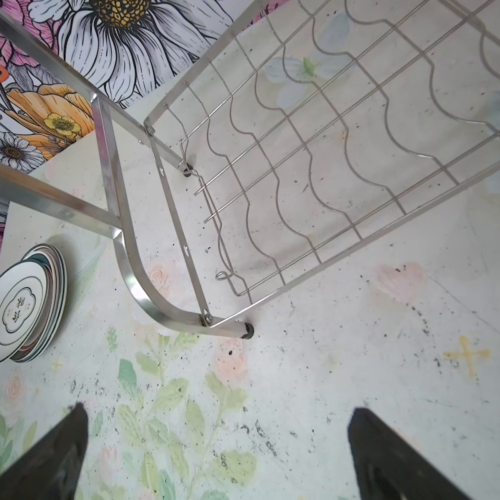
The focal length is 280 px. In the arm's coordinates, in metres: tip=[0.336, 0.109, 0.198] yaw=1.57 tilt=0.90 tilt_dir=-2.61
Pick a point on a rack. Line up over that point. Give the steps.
Rack: pixel (283, 235)
Where the gripper would land: (331, 377)
Offset right in the picture ~ -0.035 m
Offset up in the picture ~ 0.133 m
Picture right, in the arm's axes = (cos(yaw), sin(yaw)) = (cos(1.57), sin(1.57)) = (0.001, 1.000)
Picture up, in the arm's axes = (-sin(yaw), cos(yaw)) = (-1.000, 0.001)
Move = offset right * picture right + offset up * picture up = -0.035 * (0.001, 1.000) + 0.133 * (-1.000, 0.001) = (-0.133, -0.035) m
Target = tip + move = (0.336, 0.109) + (-0.133, -0.035) = (0.203, 0.074) m
Length of the move = sqrt((-0.133)**2 + (-0.035)**2) = 0.138 m
Lined up already (within 0.02 m)? 0.138 >= 0.02, so no
